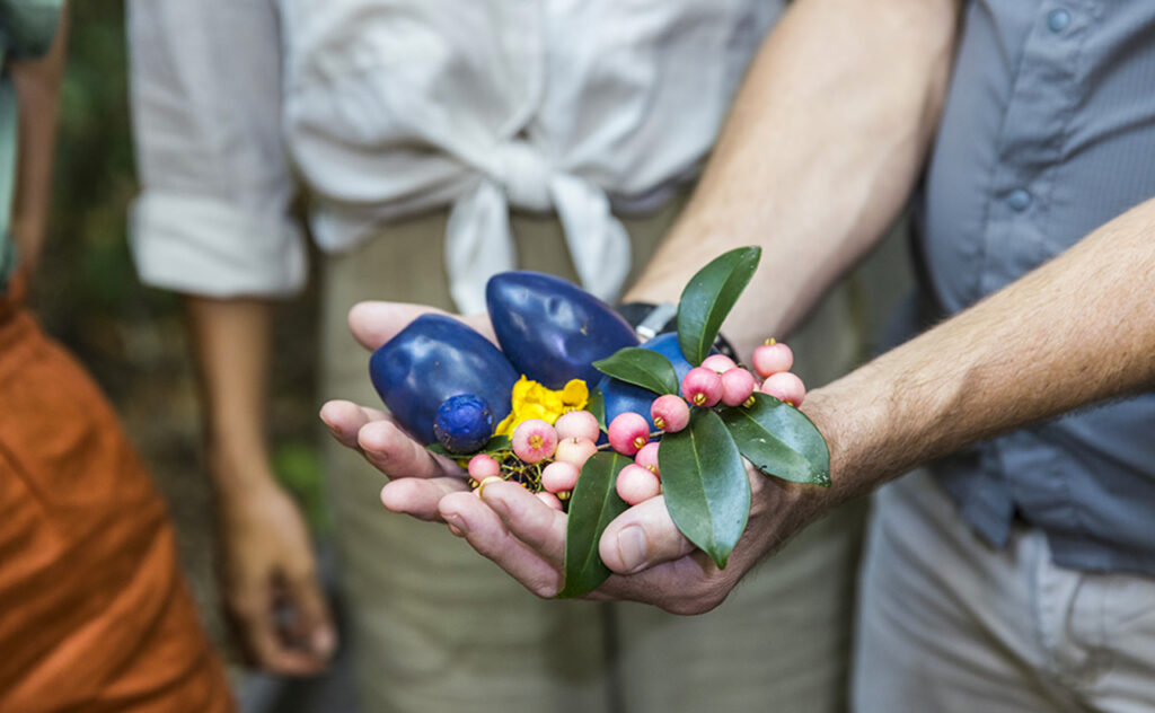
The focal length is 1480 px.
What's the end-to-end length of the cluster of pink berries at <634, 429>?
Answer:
14.0 centimetres
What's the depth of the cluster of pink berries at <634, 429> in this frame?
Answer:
60.9 centimetres
